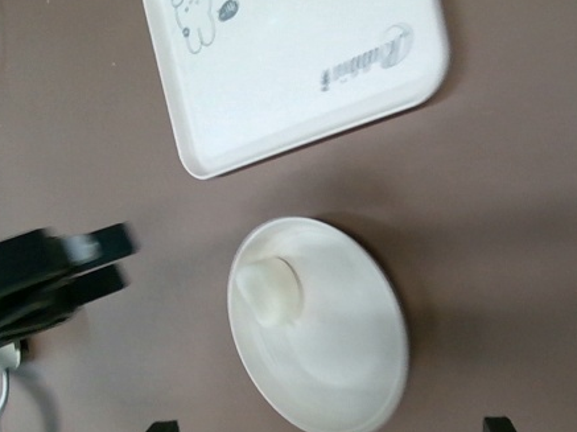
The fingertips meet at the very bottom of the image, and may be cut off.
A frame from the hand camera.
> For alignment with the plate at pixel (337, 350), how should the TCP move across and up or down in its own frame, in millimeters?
To center the plate at pixel (337, 350) on the tool axis, the gripper moves 11 mm left and 63 mm down.
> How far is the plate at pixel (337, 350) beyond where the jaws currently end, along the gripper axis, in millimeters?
The axial distance from the jaws to the plate at pixel (337, 350) is 263 mm.
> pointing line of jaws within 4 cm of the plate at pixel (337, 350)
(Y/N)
N.
